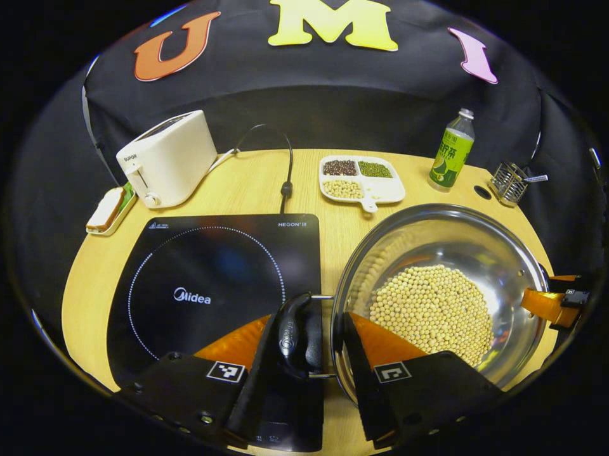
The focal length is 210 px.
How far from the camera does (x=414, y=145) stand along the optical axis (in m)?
0.507

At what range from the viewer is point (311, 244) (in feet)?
0.702

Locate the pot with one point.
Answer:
[505, 253]

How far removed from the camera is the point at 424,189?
33.8 cm

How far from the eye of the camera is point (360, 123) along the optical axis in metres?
0.466

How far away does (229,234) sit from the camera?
227mm

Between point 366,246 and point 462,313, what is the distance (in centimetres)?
15.3

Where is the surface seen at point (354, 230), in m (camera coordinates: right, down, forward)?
(0.072, 0.003, 0.282)

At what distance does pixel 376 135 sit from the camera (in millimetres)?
493

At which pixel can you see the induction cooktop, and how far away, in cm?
[210, 278], 18.7 cm

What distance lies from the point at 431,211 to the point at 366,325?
0.473ft

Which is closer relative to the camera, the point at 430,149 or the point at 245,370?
the point at 245,370

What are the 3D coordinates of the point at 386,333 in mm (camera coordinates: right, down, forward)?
(48, 73, 100)

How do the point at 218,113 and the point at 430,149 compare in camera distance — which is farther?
the point at 430,149

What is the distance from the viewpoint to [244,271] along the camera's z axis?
0.635 feet

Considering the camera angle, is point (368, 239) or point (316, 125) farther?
point (316, 125)

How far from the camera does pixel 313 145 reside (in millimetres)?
525

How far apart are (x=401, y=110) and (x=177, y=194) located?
58.5 cm

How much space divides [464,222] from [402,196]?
0.475ft

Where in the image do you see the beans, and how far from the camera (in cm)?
[432,310], 16.7 cm
